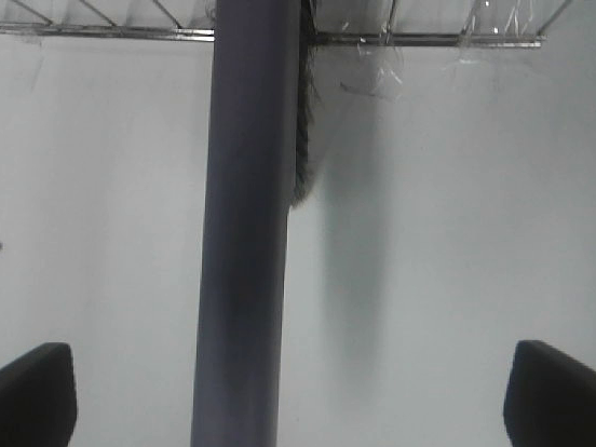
Input: from the fingertips, is the brush handle at 253,118 under 6 inches away
Output: Yes
